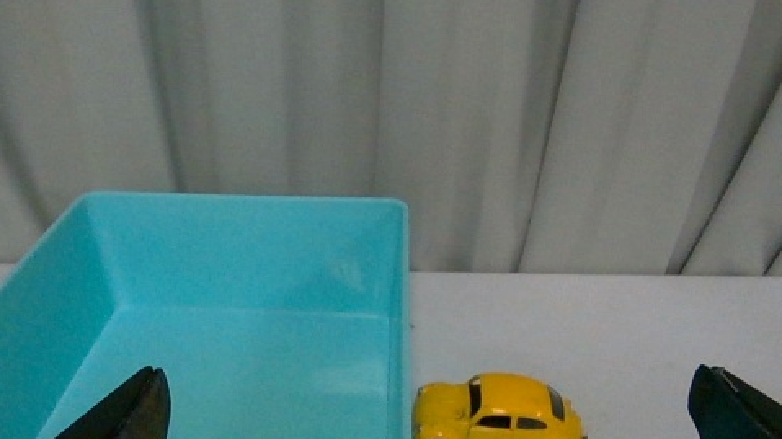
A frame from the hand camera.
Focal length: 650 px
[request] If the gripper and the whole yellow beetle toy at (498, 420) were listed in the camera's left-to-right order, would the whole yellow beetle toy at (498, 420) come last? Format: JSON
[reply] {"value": "yes"}
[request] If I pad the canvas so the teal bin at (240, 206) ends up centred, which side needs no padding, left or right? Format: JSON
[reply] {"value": "right"}
